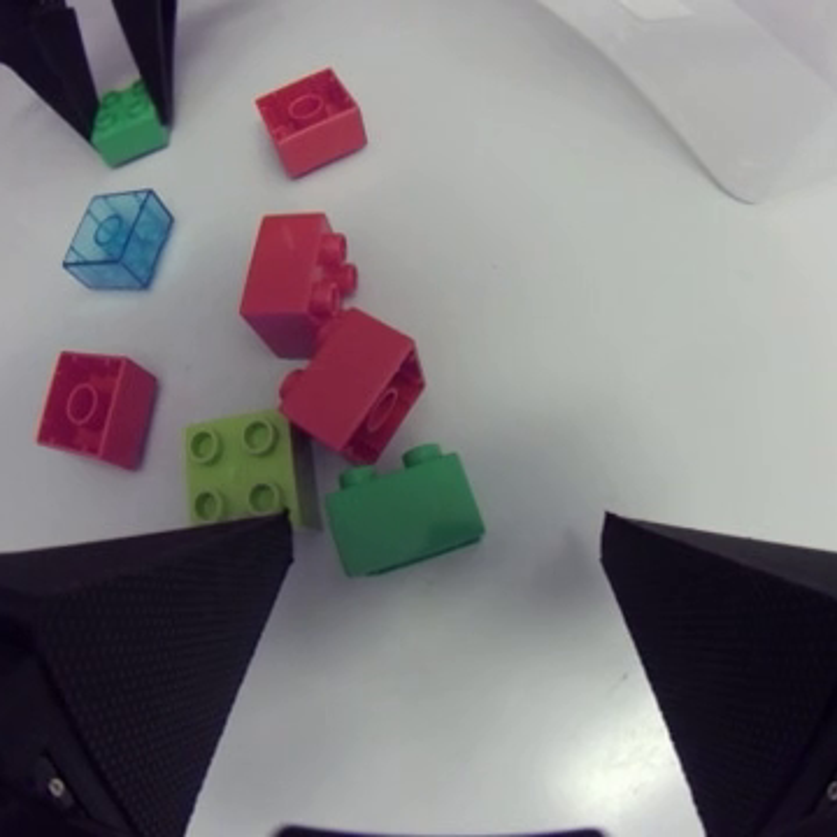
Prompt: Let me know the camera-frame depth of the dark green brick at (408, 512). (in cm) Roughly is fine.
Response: Approx. 11 cm.

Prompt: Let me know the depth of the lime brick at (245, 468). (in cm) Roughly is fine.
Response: Approx. 13 cm.

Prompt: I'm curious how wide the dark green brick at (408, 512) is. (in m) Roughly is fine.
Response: Approx. 0.02 m.

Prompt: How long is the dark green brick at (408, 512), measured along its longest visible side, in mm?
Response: Approx. 33 mm.

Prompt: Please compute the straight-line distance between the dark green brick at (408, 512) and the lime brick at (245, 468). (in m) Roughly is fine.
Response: Approx. 0.05 m.

